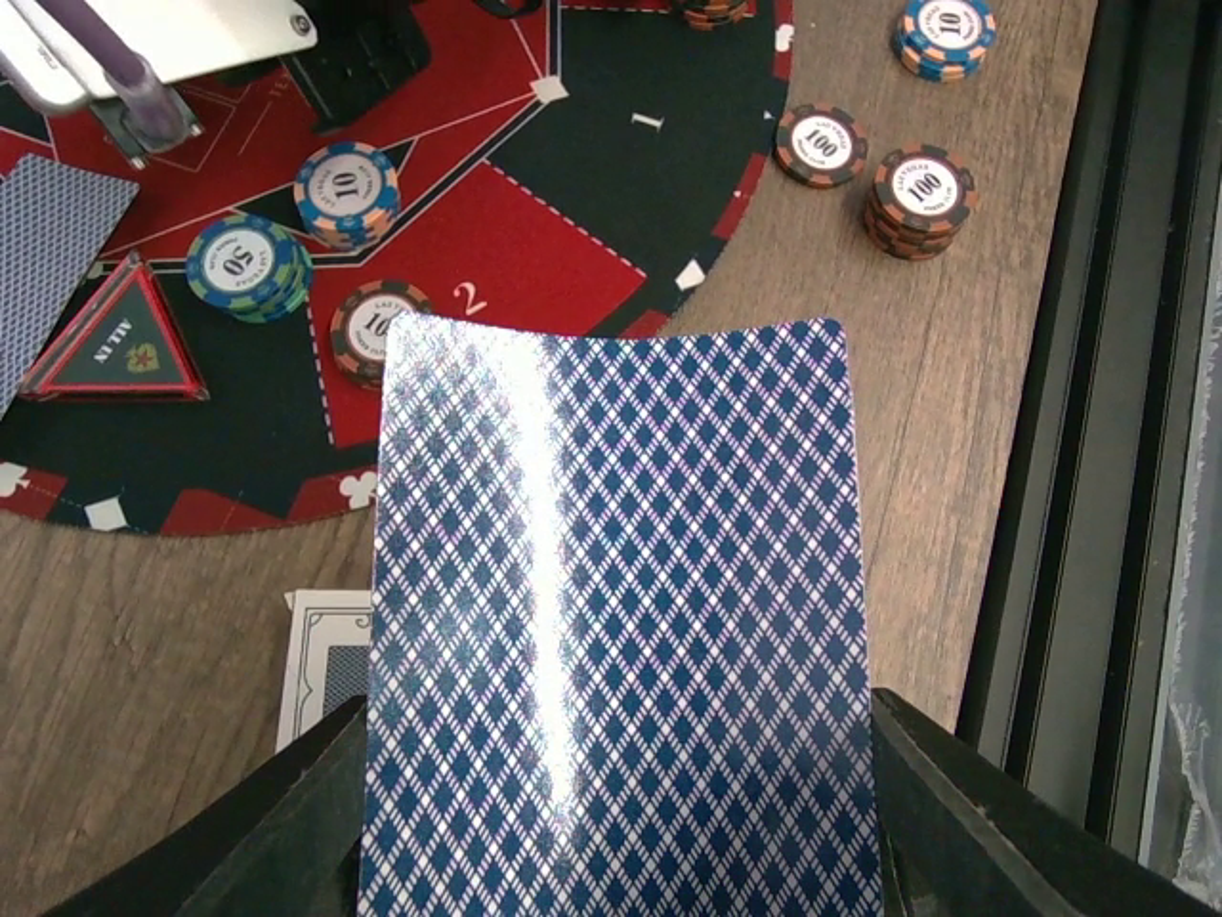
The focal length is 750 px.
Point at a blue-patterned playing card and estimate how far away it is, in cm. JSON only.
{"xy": [621, 686], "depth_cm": 8.3}
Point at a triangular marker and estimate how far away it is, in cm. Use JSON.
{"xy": [121, 348], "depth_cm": 28.5}
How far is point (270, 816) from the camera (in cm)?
6.3
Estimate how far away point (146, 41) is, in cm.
19.1
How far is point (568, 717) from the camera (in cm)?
8.3
